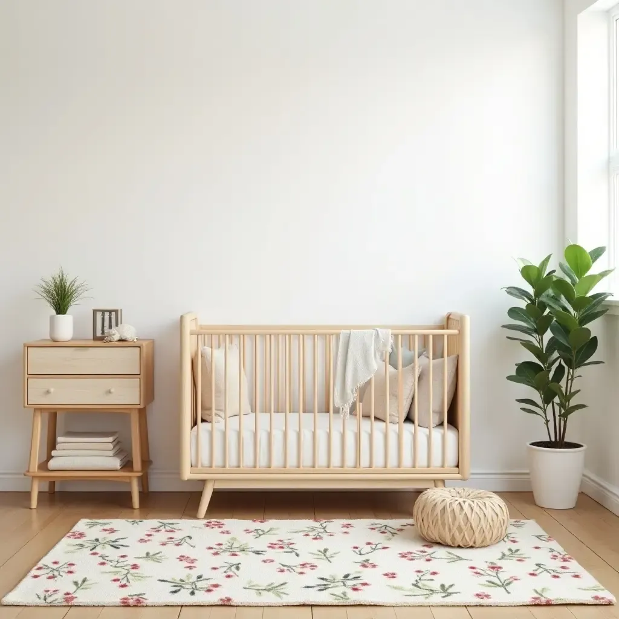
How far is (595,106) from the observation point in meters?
3.44

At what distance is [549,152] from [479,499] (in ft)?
5.89

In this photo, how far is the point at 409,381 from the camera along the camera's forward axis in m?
3.14

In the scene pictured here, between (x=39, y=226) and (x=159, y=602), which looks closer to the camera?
(x=159, y=602)

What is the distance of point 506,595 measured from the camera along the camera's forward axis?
2205 millimetres

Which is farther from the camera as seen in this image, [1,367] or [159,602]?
[1,367]

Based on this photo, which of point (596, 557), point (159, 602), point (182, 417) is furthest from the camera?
point (182, 417)

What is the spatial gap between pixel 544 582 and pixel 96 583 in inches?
55.2

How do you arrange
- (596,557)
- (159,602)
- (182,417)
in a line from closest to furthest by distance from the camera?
1. (159,602)
2. (596,557)
3. (182,417)

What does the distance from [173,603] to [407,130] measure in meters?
2.37

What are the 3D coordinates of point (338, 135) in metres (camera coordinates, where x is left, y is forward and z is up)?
(-0.14, 3.53, 0.83)

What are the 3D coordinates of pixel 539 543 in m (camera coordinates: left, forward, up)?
(-0.84, 2.68, -0.85)

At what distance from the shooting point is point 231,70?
138 inches

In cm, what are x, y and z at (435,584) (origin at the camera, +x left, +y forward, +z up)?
(-39, 228, -85)

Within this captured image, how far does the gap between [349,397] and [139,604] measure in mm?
1193

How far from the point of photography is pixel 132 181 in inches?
138

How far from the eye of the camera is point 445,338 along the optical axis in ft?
9.95

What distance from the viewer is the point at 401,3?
11.5 ft

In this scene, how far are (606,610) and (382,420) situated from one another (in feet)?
4.17

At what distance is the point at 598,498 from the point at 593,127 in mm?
1706

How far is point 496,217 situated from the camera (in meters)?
3.56

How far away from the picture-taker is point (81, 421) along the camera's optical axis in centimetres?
354
